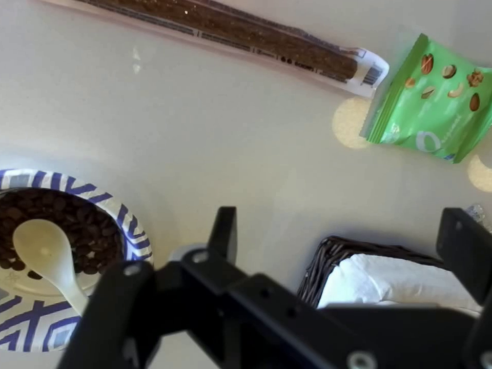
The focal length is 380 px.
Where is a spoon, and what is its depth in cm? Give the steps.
Location: (44, 250)
Opposite edges: (42, 277), (70, 247)
Apparent size = sqrt((70 - 42)**2 + (277 - 247)**2) = 41 px
Actual size ~ 3.3 cm
Distance = focal length * actual size / apparent size = 380 * 3.3 / 41 = 30.6 cm
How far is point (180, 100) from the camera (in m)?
0.275
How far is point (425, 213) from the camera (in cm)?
37.3
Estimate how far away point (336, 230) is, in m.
0.357
